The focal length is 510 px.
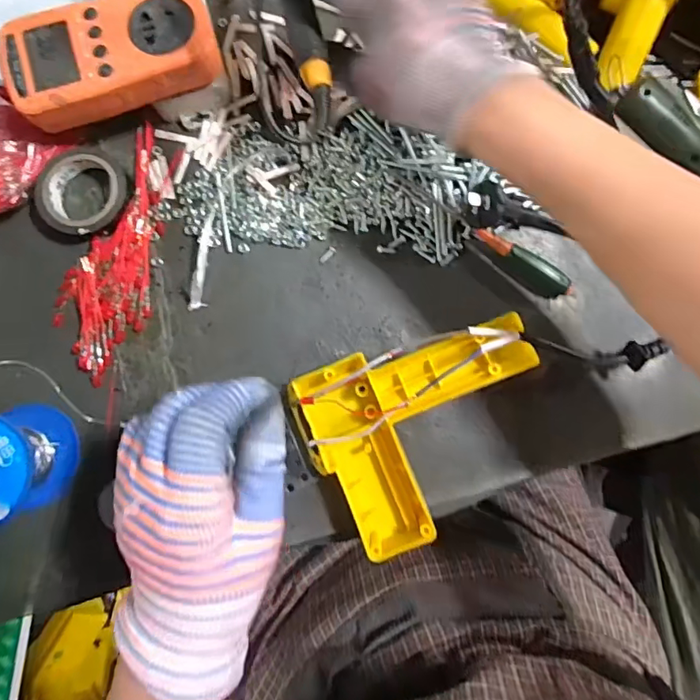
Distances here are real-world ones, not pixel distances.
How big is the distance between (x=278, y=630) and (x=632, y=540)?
92.6 centimetres

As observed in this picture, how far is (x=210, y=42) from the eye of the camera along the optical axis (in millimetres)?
283

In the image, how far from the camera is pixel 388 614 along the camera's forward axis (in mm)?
398

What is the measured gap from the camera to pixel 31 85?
0.278 meters

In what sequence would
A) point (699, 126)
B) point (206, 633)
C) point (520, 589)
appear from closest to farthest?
1. point (206, 633)
2. point (699, 126)
3. point (520, 589)

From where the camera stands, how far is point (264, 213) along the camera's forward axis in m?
0.346

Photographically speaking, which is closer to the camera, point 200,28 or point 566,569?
point 200,28

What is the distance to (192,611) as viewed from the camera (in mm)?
232

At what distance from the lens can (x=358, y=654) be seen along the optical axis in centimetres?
38.7

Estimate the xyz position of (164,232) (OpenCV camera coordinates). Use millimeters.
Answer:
(-132, -85, 343)

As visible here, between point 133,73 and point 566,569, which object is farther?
point 566,569

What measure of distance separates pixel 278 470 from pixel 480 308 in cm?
18.9

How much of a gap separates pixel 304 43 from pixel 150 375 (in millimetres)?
234

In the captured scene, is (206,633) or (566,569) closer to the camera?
(206,633)

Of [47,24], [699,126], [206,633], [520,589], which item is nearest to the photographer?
[206,633]

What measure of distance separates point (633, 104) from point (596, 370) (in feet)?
0.596

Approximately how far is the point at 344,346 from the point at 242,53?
0.233 m

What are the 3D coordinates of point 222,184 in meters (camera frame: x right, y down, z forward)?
(-0.091, -0.120, 0.342)

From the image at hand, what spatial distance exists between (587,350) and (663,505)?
2.585 ft

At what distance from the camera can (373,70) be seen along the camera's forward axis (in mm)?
252

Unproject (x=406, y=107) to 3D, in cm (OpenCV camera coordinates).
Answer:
(3.0, -12.8, 24.7)

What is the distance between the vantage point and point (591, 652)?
392mm

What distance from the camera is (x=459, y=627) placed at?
1.250 ft
